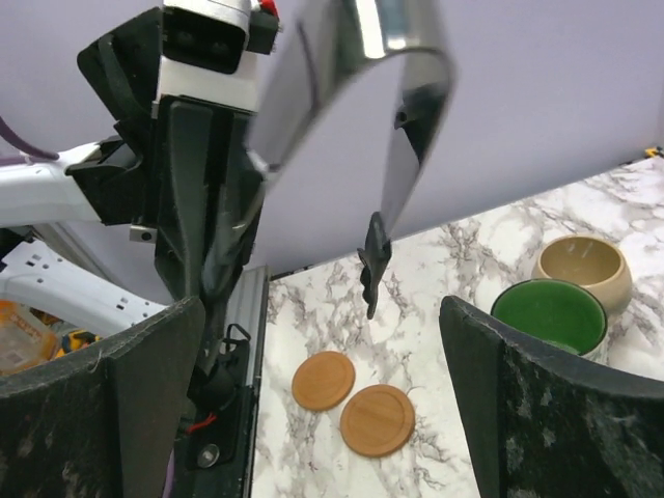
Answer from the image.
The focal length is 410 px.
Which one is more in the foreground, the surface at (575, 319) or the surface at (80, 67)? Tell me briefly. Looks like the surface at (80, 67).
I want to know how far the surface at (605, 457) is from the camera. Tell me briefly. Estimated at 2.4 in.
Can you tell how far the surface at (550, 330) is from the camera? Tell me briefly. Looks like 17.7 in.
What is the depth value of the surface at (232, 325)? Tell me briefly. Close to 25.8 in.
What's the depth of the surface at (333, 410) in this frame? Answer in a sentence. The depth is 20.3 in.
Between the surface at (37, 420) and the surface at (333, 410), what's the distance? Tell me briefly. Roughly 18.8 in in a straight line.
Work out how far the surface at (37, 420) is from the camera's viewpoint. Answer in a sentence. It's roughly 2.8 in from the lens.
